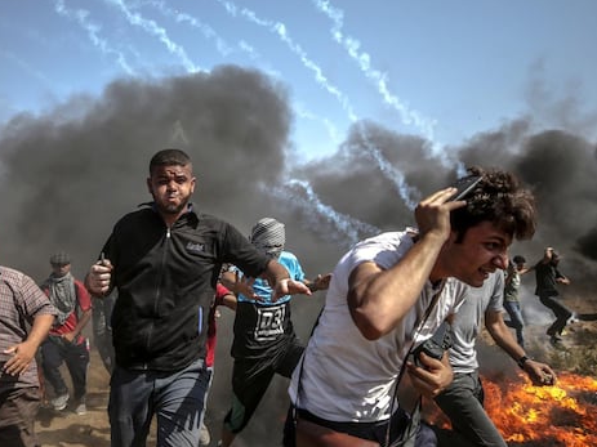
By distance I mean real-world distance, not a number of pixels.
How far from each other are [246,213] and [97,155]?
786cm

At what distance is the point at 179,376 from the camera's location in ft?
9.85

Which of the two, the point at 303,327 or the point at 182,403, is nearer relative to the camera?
the point at 182,403

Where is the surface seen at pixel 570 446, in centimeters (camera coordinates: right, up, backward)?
(267, -223, -520)

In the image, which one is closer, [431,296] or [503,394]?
[431,296]

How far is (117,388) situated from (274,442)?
3.45m

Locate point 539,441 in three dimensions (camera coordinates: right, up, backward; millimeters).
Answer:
(2446, -2250, -5324)

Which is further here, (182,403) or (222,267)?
(222,267)

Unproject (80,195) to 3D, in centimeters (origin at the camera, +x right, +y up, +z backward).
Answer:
(-973, 126, -1976)

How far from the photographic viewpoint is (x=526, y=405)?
5847mm

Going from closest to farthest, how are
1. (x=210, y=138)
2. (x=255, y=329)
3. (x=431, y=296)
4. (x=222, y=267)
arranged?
(x=431, y=296) → (x=222, y=267) → (x=255, y=329) → (x=210, y=138)

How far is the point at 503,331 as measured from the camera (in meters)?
3.81

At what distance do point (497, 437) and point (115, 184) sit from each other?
767 inches

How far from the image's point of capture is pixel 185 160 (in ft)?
10.1

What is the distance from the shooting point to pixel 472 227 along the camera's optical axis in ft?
6.38

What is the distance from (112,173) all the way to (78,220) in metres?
2.87

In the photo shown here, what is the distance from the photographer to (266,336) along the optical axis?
4.22 m

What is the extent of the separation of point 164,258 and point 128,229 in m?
0.34

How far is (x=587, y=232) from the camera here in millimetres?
21849

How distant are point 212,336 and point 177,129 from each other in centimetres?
2049

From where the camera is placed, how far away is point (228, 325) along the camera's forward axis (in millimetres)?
11232

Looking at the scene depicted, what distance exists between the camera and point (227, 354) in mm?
9752

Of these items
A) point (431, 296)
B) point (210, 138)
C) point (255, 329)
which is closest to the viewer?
point (431, 296)
